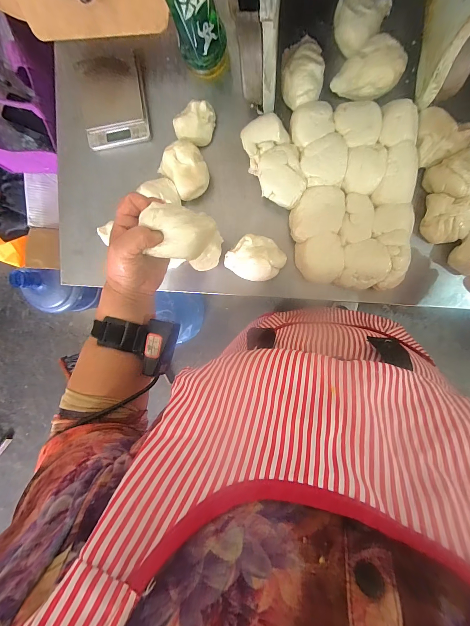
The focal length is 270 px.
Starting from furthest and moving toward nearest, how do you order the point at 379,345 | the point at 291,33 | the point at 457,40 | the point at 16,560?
the point at 291,33
the point at 457,40
the point at 379,345
the point at 16,560

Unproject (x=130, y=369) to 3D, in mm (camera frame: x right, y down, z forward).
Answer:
(-126, 69, 338)

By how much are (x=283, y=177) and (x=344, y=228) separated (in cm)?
11.4

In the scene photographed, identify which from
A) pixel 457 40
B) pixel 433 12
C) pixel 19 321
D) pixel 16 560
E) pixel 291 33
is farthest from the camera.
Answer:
pixel 19 321

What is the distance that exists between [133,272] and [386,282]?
0.34m

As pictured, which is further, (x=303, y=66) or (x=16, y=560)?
(x=303, y=66)

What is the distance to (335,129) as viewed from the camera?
1.277 feet

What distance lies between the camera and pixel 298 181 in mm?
399

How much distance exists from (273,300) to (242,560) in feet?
3.86

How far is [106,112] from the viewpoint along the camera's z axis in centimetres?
46.6

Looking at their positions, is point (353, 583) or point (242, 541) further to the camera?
point (242, 541)

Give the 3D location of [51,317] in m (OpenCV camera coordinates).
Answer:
(-0.924, 0.027, 1.435)

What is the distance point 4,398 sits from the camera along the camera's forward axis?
1459mm

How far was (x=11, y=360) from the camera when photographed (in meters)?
1.42

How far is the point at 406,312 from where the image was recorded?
1180 millimetres

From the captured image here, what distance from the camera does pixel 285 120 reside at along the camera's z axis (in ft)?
1.45

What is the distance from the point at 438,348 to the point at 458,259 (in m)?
0.96

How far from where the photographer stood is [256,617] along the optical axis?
115 millimetres

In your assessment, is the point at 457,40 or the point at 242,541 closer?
the point at 242,541

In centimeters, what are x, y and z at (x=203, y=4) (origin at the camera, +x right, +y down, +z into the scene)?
(-3.6, -36.9, 34.7)

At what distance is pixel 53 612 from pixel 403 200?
502mm

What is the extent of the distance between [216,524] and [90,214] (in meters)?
0.52

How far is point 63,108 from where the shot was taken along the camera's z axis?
0.48 metres
